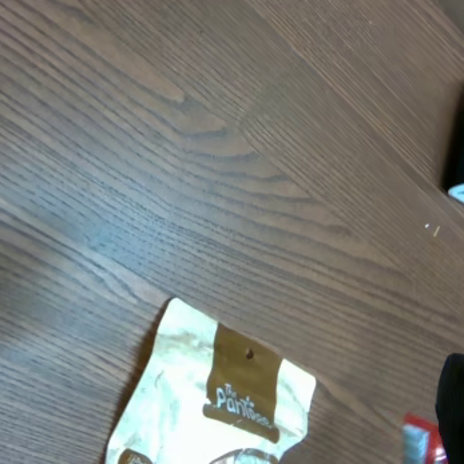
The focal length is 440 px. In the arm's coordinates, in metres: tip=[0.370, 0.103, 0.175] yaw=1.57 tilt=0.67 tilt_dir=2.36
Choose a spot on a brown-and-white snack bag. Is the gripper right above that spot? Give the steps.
Brown-and-white snack bag: at (217, 411)
Spot straight below the gripper: (53, 279)
Gap right in the picture ≈ 0.106 m
Gap up in the picture ≈ -0.094 m
Picture right, in the arm's axes = (cos(yaw), sin(yaw)) = (cos(1.57), sin(1.57)) = (0.001, 1.000)
Picture up, in the arm's axes = (-sin(yaw), cos(yaw)) = (-1.000, 0.001)
Move = gap right × picture right + gap up × picture up = 0.106 × (0.001, 1.000) + (-0.094) × (-1.000, 0.001) = (0.094, 0.106) m
Goal = tip + move = (0.370, 0.103) + (0.094, 0.106) = (0.464, 0.209) m
Length of the move = √(0.094² + 0.106²) = 0.142 m
Lined up (within 0.02 m)? 0.142 ≥ 0.02, so no
